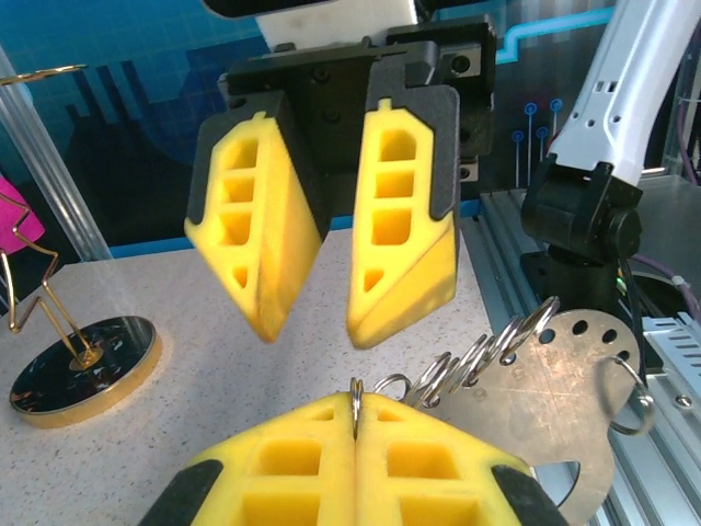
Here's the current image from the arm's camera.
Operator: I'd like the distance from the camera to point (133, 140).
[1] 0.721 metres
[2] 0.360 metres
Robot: [1]
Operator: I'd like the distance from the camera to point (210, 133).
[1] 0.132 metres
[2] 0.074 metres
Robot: [1]
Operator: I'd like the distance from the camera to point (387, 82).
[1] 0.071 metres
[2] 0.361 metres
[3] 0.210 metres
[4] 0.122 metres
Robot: [4]
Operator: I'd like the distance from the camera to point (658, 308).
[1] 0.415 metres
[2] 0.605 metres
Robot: [1]
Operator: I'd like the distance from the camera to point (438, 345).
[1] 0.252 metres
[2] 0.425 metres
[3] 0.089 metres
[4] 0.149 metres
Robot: [2]
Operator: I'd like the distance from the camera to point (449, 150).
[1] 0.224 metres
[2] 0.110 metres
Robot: [2]
